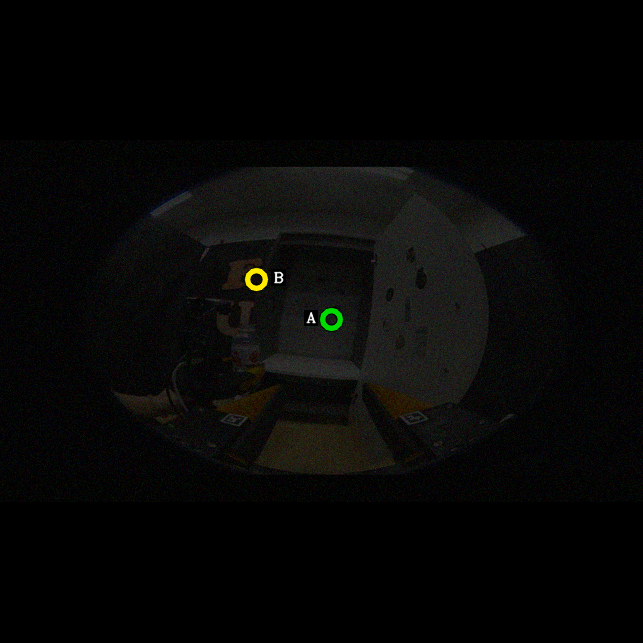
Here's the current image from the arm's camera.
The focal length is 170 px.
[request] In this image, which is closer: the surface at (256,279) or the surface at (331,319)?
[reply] the surface at (331,319)
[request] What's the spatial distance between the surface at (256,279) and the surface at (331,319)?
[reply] 25.9 centimetres
